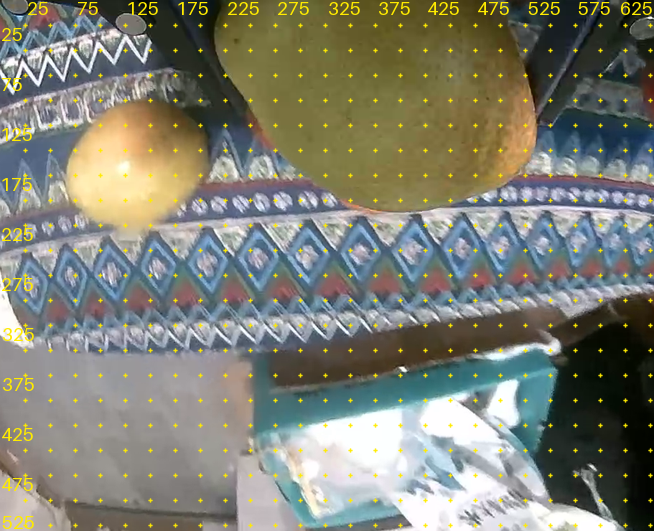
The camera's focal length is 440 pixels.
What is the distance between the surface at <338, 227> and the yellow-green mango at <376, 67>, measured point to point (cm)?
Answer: 23.2
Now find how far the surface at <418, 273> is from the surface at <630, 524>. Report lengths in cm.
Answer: 52.2
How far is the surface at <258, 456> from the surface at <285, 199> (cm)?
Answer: 32.3
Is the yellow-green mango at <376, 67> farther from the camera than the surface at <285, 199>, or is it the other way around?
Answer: surface at <285, 199>
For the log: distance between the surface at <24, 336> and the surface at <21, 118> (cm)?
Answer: 17.6
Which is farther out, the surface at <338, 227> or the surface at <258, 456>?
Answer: surface at <258, 456>
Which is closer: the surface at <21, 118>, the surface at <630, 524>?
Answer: surface at <21, 118>
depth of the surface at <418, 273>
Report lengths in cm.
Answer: 31.3
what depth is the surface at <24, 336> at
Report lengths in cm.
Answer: 30.1
